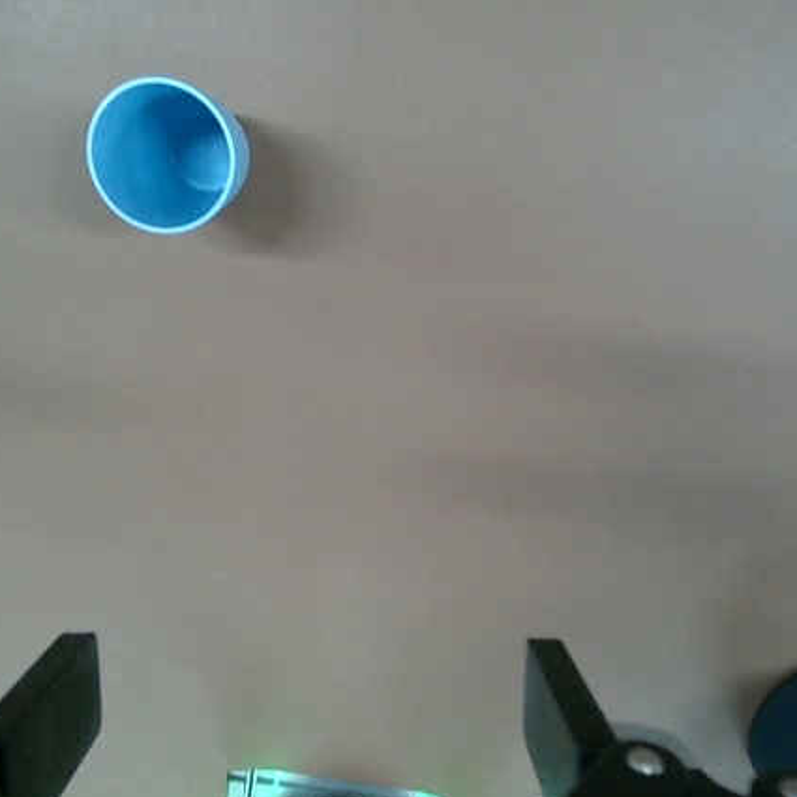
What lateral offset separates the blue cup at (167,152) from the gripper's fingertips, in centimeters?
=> Probably 11.5 cm to the left.
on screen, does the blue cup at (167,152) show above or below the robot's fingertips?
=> The blue cup at (167,152) appears above the robot's fingertips in the image.
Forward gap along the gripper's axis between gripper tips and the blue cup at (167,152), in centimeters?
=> About 32.8 cm, forward only.
